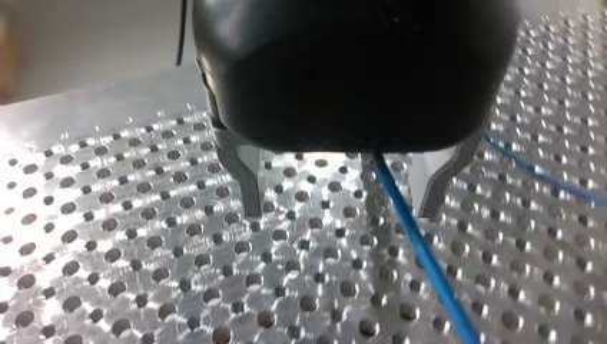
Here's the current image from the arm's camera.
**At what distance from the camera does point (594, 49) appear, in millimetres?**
334 millimetres

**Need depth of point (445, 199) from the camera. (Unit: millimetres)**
238 millimetres

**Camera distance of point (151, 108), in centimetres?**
29.5 centimetres

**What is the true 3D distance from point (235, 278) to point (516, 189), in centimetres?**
16.0 centimetres

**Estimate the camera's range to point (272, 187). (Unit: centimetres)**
24.6 centimetres

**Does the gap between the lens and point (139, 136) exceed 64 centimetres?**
No

